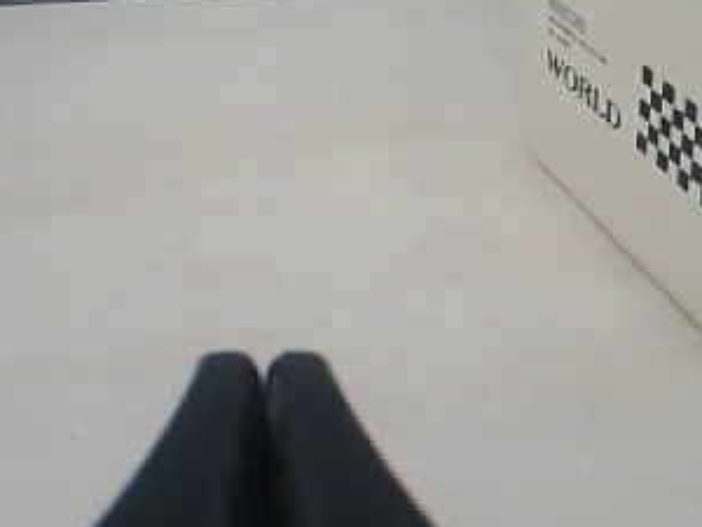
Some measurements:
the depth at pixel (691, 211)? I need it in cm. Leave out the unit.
40.4
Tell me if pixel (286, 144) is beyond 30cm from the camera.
yes
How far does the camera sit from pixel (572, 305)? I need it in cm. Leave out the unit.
44.5
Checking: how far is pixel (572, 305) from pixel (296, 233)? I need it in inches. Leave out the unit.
4.6
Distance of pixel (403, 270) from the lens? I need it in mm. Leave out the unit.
463
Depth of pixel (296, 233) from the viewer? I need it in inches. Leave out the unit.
19.1
